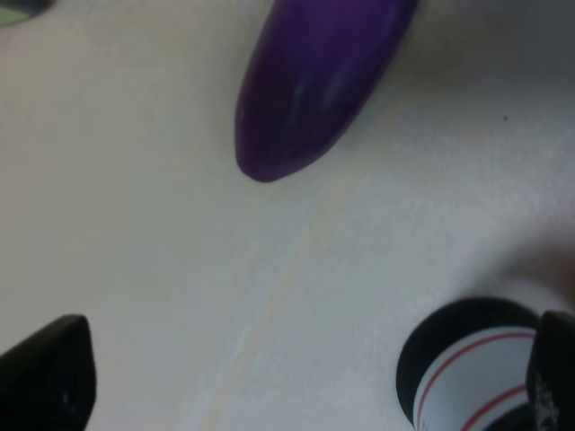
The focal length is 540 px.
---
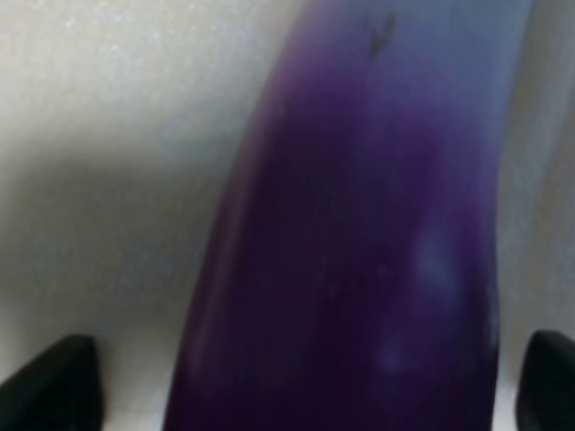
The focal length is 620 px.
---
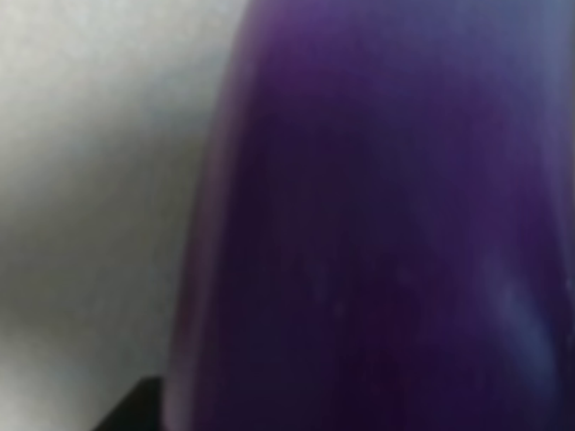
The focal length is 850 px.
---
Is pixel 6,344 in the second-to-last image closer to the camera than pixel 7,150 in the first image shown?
yes

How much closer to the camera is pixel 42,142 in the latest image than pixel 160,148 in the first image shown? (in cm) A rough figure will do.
12

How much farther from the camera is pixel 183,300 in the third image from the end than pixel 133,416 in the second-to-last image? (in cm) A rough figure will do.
13

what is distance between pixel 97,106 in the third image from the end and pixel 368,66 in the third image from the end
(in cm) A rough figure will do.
12

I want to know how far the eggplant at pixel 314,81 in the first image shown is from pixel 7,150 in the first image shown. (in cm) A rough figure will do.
14

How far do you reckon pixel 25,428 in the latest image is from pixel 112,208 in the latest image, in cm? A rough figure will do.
4

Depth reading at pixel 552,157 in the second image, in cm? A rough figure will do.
13

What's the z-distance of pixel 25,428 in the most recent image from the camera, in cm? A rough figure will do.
13

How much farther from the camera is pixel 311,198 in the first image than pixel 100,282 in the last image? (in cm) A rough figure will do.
13

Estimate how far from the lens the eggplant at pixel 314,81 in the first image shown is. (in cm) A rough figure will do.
22

